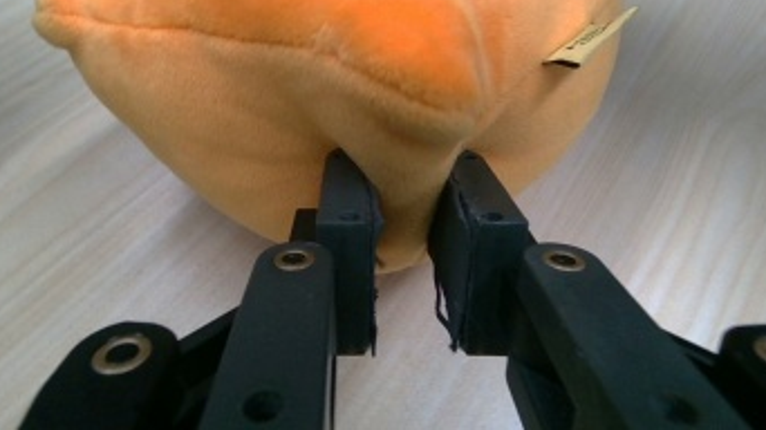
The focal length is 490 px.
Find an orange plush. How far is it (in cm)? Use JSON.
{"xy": [292, 25], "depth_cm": 9.1}
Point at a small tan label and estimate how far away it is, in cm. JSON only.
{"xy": [570, 57], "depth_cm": 10.0}
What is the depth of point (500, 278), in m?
0.078
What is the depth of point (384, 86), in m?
0.078
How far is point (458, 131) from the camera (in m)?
0.081
